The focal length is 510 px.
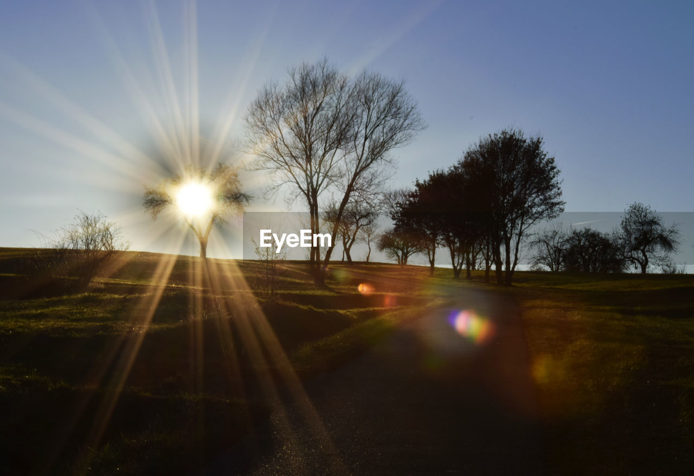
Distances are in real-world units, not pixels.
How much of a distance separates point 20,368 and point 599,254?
75411 mm

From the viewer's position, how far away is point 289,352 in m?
12.0

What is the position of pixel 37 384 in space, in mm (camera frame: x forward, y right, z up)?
(7969, -4824, -2283)

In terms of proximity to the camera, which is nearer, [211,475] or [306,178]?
[211,475]

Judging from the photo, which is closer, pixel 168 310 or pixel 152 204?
pixel 168 310

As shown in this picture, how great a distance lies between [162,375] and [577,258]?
76.2m

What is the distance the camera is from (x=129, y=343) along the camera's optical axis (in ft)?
35.9

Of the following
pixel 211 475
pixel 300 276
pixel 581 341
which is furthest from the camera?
pixel 300 276

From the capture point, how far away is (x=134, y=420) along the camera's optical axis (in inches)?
278

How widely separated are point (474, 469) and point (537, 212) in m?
37.4

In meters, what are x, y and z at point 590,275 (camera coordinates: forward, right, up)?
(48.72, 23.19, -3.62)

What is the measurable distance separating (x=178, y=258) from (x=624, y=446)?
1943 inches

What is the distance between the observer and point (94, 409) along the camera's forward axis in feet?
23.8

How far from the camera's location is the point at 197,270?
39531 millimetres

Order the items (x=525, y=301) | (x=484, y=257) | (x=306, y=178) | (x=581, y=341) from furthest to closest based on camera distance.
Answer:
(x=484, y=257) > (x=306, y=178) > (x=525, y=301) > (x=581, y=341)

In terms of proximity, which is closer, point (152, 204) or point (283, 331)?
point (283, 331)

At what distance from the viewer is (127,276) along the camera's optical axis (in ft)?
102

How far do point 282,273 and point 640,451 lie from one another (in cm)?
3790

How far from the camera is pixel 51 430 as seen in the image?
21.9 feet

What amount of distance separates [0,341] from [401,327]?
32.2 ft

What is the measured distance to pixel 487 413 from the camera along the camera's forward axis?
7074mm

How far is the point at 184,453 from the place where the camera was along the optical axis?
19.1 ft

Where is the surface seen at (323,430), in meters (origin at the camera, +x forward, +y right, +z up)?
(6.54, -0.30, -2.46)
